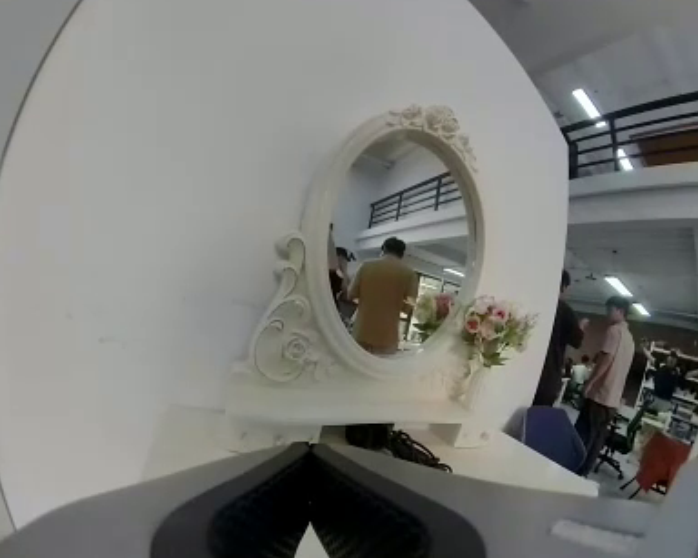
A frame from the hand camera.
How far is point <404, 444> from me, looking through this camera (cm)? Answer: 50.9 centimetres.
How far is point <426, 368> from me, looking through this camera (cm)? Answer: 69.3 centimetres.
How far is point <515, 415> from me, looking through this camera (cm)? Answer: 99.9 centimetres.
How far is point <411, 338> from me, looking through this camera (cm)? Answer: 75.8 centimetres.
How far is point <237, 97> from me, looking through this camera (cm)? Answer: 51.6 centimetres.
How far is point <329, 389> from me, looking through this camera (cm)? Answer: 58.5 centimetres.
